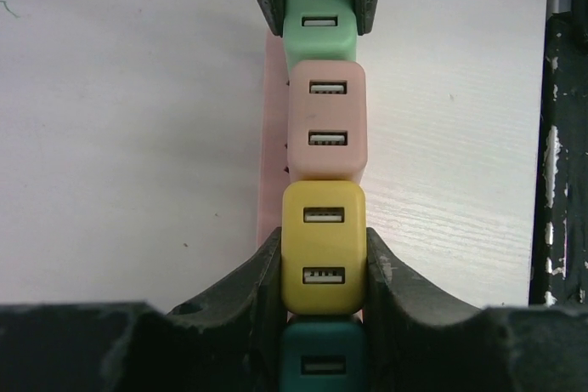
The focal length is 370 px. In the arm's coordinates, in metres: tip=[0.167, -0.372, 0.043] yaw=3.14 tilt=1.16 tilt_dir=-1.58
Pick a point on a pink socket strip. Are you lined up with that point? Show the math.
Pink socket strip: pixel (326, 106)
Spot straight below the gripper: (326, 235)
Gap right in the image ≈ 0.000 m
Gap up in the image ≈ 0.035 m
Image right, in the arm's axes = (cos(yaw), sin(yaw)) = (cos(3.14), sin(3.14)) = (-1.000, 0.002)
Image up, in the arm's axes = (-sin(yaw), cos(yaw)) = (-0.002, -1.000)
Move = gap right * image right + gap up * image up = 0.000 * (-1.000, 0.002) + 0.035 * (-0.002, -1.000) = (0.000, -0.035) m
Target = tip + move = (0.167, -0.372) + (0.000, -0.035) = (0.167, -0.407) m
Length of the move = sqrt(0.000^2 + (-0.035)^2) = 0.035 m
Lined up (within 0.02 m)? 0.035 >= 0.02, so no
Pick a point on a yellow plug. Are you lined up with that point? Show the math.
Yellow plug: pixel (324, 204)
Spot straight below the gripper: (326, 235)
Gap right in the image ≈ 0.000 m
Gap up in the image ≈ 0.003 m
Image right, in the arm's axes = (cos(yaw), sin(yaw)) = (cos(3.14), sin(3.14)) = (-1.000, 0.002)
Image up, in the arm's axes = (-sin(yaw), cos(yaw)) = (-0.002, -1.000)
Move = gap right * image right + gap up * image up = 0.000 * (-1.000, 0.002) + 0.003 * (-0.002, -1.000) = (0.000, -0.003) m
Target = tip + move = (0.167, -0.372) + (0.000, -0.003) = (0.167, -0.375) m
Length of the move = sqrt(0.000^2 + (-0.003)^2) = 0.003 m
Lined up (within 0.02 m)? 0.003 < 0.02, so yes
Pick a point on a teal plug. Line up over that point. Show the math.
Teal plug: pixel (324, 345)
Spot straight below the gripper: (326, 235)
Gap right in the image ≈ -0.001 m
Gap up in the image ≈ -0.037 m
Image right, in the arm's axes = (cos(yaw), sin(yaw)) = (cos(3.14), sin(3.14)) = (-1.000, 0.002)
Image up, in the arm's axes = (-sin(yaw), cos(yaw)) = (-0.002, -1.000)
Move = gap right * image right + gap up * image up = -0.001 * (-1.000, 0.002) + (-0.037) * (-0.002, -1.000) = (0.001, 0.037) m
Target = tip + move = (0.167, -0.372) + (0.001, 0.037) = (0.168, -0.335) m
Length of the move = sqrt(0.001^2 + 0.037^2) = 0.037 m
Lined up already (within 0.02 m)? 0.037 >= 0.02, so no
